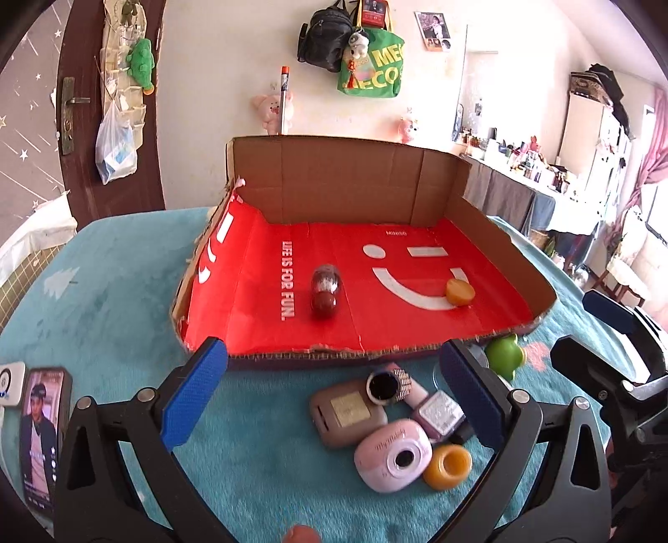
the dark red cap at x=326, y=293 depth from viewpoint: 23.9 cm.
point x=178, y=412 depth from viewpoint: 6.3 cm.
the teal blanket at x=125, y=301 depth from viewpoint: 22.6 cm.
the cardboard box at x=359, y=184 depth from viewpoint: 37.4 cm.
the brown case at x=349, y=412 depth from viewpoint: 15.7 cm.
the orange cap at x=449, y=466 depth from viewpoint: 12.4 cm.
